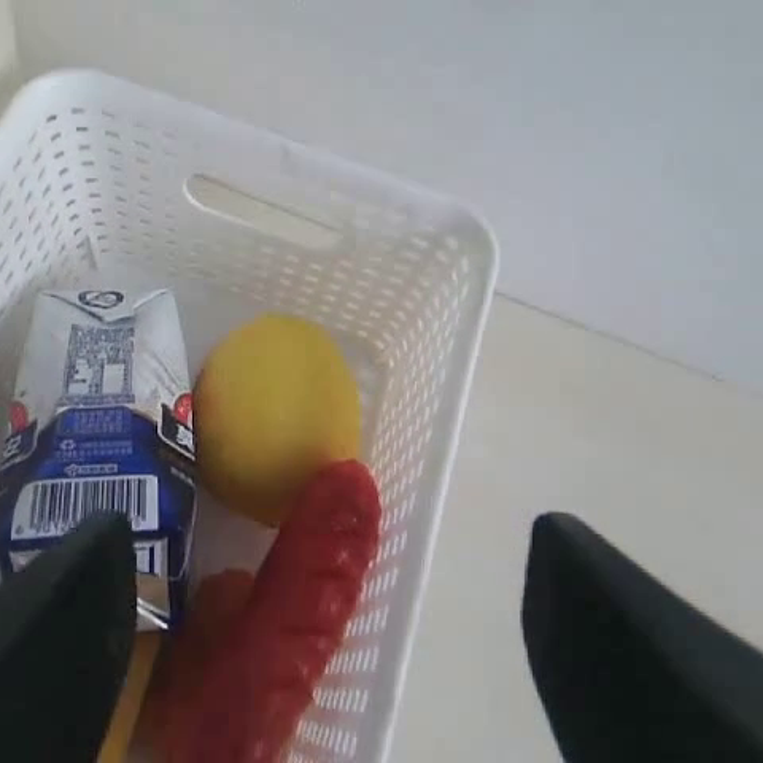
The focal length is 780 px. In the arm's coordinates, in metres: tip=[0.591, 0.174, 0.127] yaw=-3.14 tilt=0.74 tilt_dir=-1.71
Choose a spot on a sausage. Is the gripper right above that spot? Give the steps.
Sausage: pixel (282, 612)
Where the gripper would land: (273, 608)
Offset right in the picture ≈ 0.003 m
Offset up in the picture ≈ -0.001 m
Picture right, in the arm's axes = (cos(yaw), sin(yaw)) = (cos(-3.14), sin(-3.14)) = (-1.000, -0.002)
Picture up, in the arm's axes = (-sin(yaw), cos(yaw)) = (0.002, -1.000)
Move = offset right * picture right + offset up * picture up = 0.003 * (-1.000, -0.002) + (-0.001) * (0.002, -1.000) = (-0.003, 0.001) m
New position = tip + move = (0.591, 0.174) + (-0.003, 0.001) = (0.588, 0.175) m
Distance to move = sqrt((-0.003)^2 + 0.001^2) = 0.003 m
Lined up (within 0.02 m)? 0.003 < 0.02, so yes
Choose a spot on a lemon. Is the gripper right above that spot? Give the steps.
Lemon: pixel (277, 415)
Where the gripper would land: (273, 608)
Offset right in the picture ≈ 0.000 m
Offset up in the picture ≈ 0.057 m
Picture right, in the arm's axes = (cos(yaw), sin(yaw)) = (cos(-3.14), sin(-3.14)) = (-1.000, -0.002)
Picture up, in the arm's axes = (-sin(yaw), cos(yaw)) = (0.002, -1.000)
Move = offset right * picture right + offset up * picture up = 0.000 * (-1.000, -0.002) + 0.057 * (0.002, -1.000) = (0.000, -0.057) m
New position = tip + move = (0.591, 0.174) + (0.000, -0.057) = (0.591, 0.117) m
Distance to move = sqrt(0.000^2 + (-0.057)^2) = 0.057 m
Lined up (within 0.02 m)? 0.057 >= 0.02, so no
